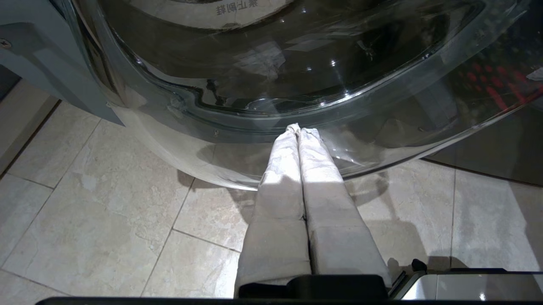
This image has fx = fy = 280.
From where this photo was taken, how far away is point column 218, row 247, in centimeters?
It's about 70 centimeters away.

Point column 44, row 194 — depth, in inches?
Around 30 inches.

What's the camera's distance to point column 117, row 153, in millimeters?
Looks like 812 millimeters.

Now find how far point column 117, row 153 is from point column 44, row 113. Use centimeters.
~30 centimeters

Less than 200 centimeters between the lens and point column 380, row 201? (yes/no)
Yes

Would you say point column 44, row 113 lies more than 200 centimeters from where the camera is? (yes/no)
No

